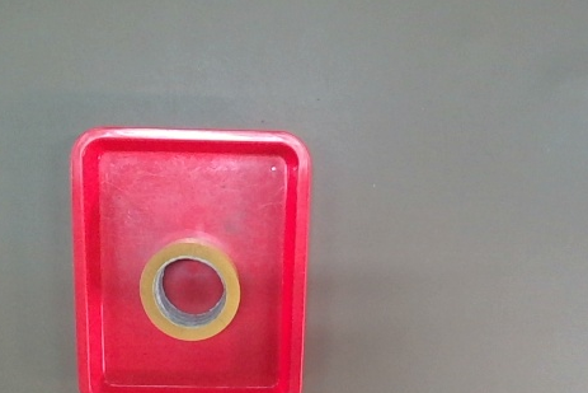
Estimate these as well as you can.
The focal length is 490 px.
Claim one: the tape is bigger than the red tray @ column 208, row 205. Claim two: the red tray @ column 208, row 205 is bigger than the tape. Which claim is false, claim two or claim one? claim one
Moving the tape away from the photo's centre by pushing: which side is the pusher on, left or right? right
Pushing the tape leftward: does that bring it nearer the image centre? no
